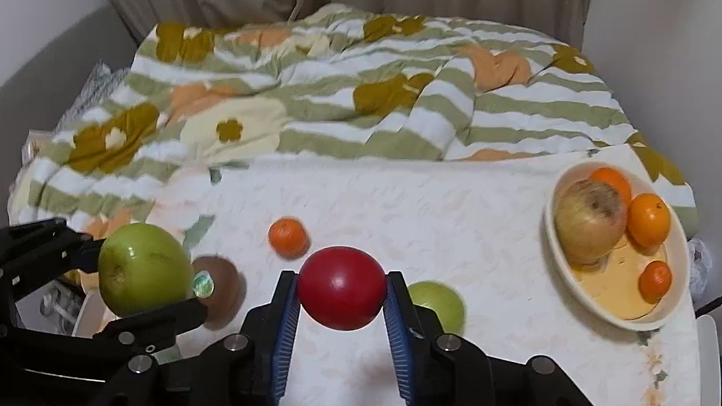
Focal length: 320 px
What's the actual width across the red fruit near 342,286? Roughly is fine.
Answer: 31 mm
